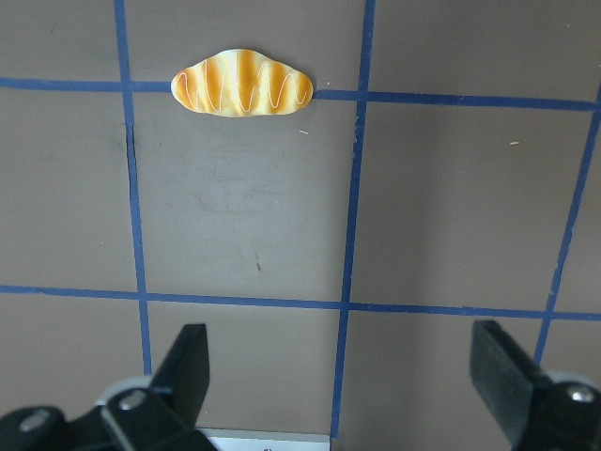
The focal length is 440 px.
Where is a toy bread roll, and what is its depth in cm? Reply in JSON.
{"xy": [235, 84], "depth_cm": 40.4}
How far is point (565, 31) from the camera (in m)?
0.413
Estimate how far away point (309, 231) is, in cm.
48.5
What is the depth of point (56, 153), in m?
0.463
